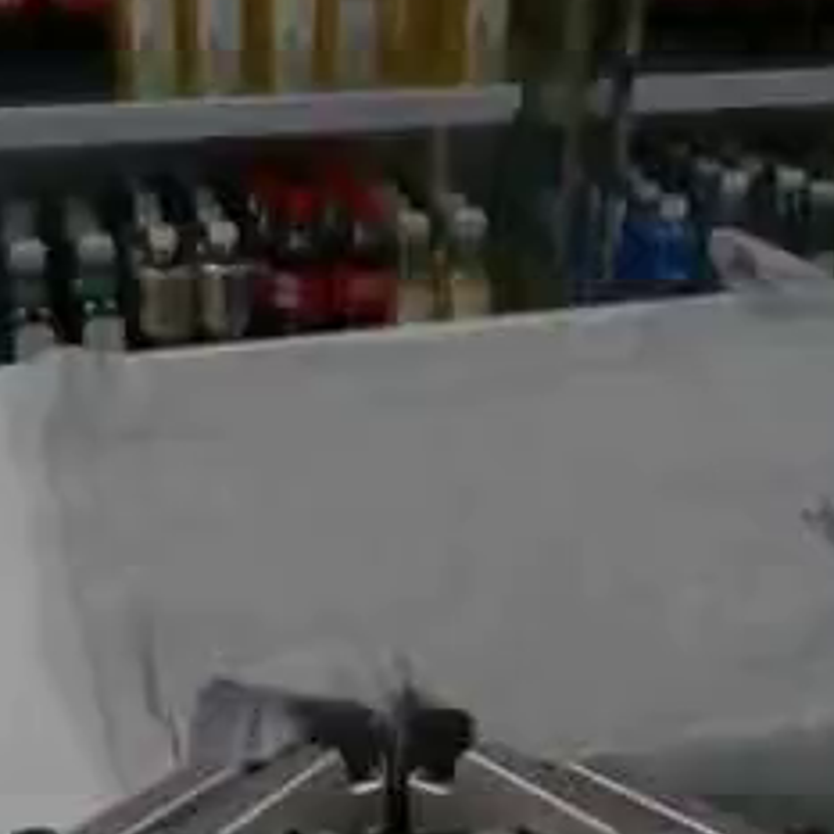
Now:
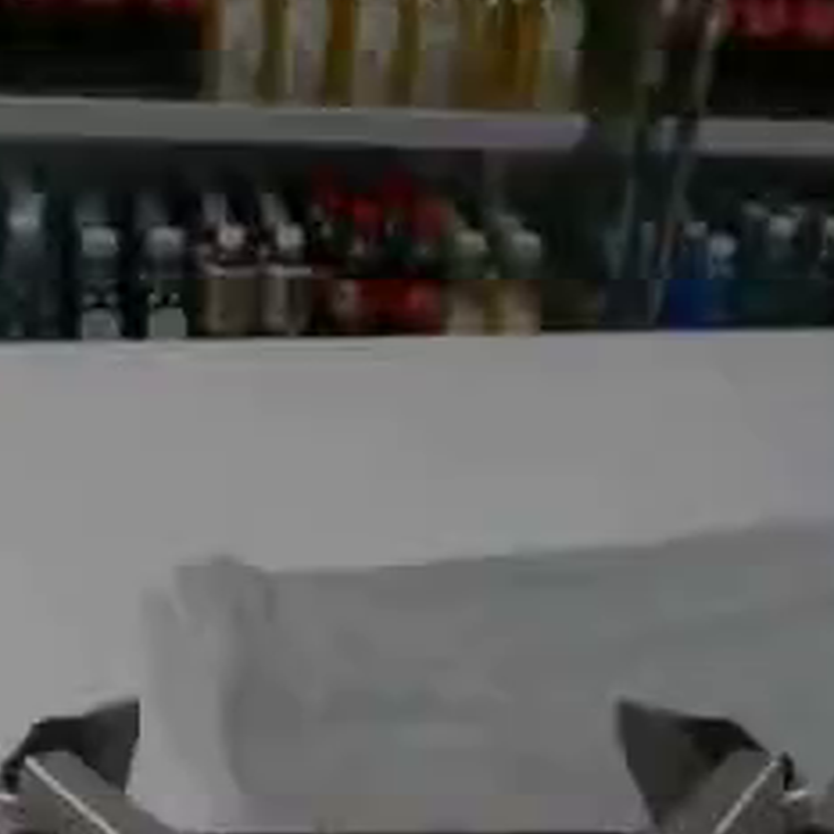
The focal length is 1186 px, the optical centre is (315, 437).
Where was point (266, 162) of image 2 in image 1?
[200, 158]
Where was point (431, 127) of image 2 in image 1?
[364, 108]
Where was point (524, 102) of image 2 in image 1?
[455, 74]
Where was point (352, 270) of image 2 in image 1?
[291, 262]
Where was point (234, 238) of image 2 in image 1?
[166, 238]
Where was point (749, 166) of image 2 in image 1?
[694, 122]
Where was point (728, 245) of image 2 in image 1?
[681, 205]
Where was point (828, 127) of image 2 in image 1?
[774, 75]
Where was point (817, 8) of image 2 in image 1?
out of view
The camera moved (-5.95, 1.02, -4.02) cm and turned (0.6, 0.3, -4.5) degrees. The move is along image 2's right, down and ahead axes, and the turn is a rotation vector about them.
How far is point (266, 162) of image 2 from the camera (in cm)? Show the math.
In image 1: (200, 158)
Lens distortion: small
Without the rotation = (200, 158) rotated by (-0.6, -0.3, 4.5) degrees = (216, 163)
Disparity in x = 216 - 266 = -50 px
Pixels from centre = 216 - 315 = -99 px
Depth = (focal length * move right - pixels from centre * move ahead) / disparity = (1186 * (-5.95) - (-99) * (-4.02)) / (-50) = (-7056.7 - 397.98) / (-50) = -7454.68 / (-50) = 149.1 cm
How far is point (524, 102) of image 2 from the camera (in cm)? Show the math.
In image 1: (455, 74)
Lens distortion: small
Without the rotation = (455, 74) rotated by (-0.6, -0.3, 4.5) degrees = (476, 100)
Disparity in x = 476 - 524 = -48 px
Pixels from centre = 476 - 315 = 161 px
Depth = (focal length * move right - pixels from centre * move ahead) / disparity = (1186 * (-5.95) - 161 * (-4.02)) / (-48) = (-7056.7 - (-647.22)) / (-48) = -6409.48 / (-48) = 133.5 cm
